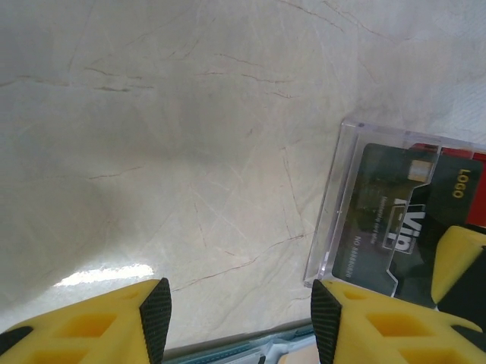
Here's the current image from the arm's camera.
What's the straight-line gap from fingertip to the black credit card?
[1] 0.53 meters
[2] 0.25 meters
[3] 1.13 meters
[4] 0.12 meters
4
